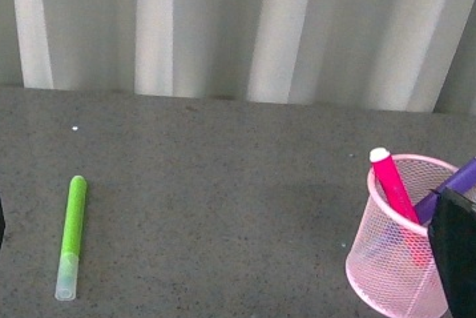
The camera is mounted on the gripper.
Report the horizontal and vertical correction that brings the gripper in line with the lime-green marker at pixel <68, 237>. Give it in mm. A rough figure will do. Translate 89 mm to the left and 258 mm down.
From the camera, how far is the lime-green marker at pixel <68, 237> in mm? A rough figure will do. Depth: 450 mm.
